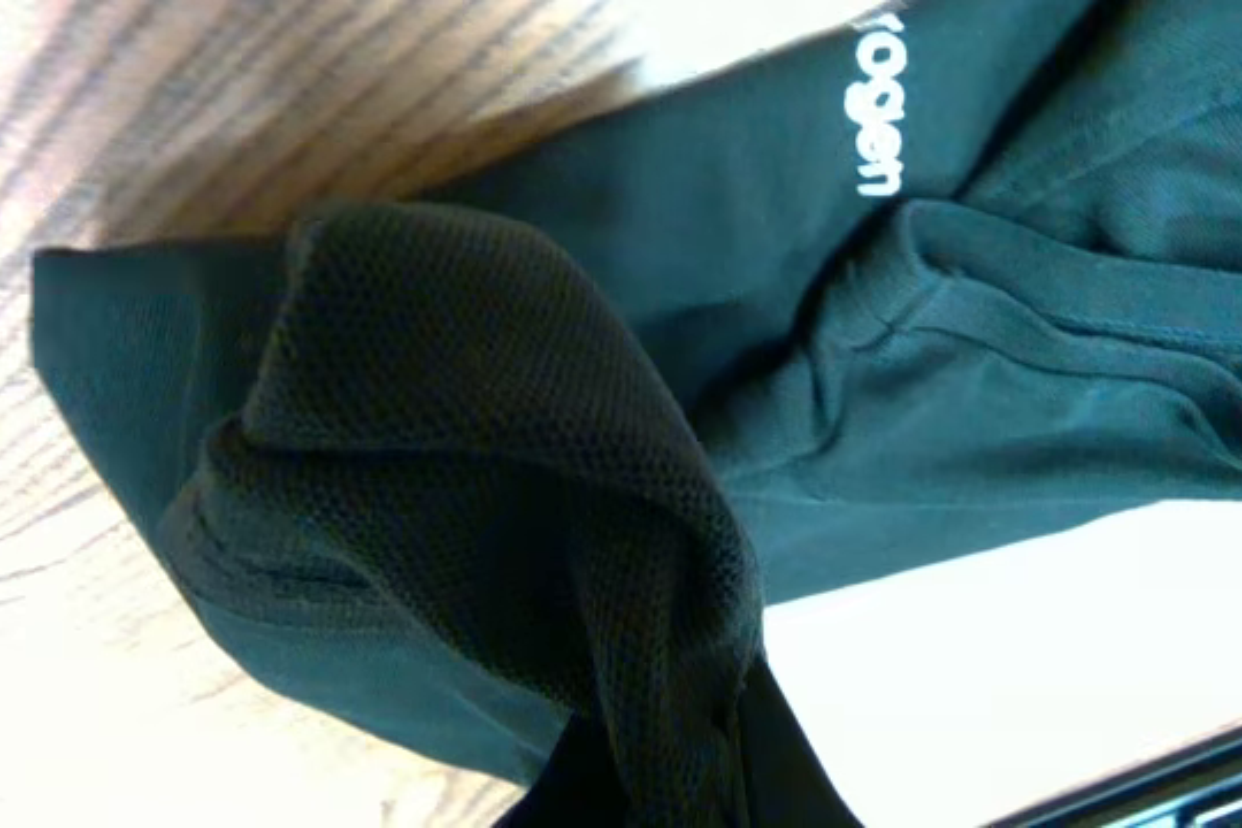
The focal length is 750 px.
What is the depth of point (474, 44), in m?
0.153
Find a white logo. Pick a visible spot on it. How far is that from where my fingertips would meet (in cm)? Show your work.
Where the fingertips would meet: at (692, 680), depth ≈ 9.5 cm
White logo: at (872, 95), depth ≈ 15.2 cm
Forward = object depth - fingertip depth = 15.2 - 9.5 = 5.7 cm
Right of the fingertips ≈ 3.6 cm
Down from the fingertips ≈ -9.9 cm
Straight-line distance = sqrt(forward^2 + right^2 + down^2) = sqrt(5.7^2 + 3.6^2 + (-9.9)^2) = 12.0 cm
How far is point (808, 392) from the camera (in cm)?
16.8
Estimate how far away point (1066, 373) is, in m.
0.171
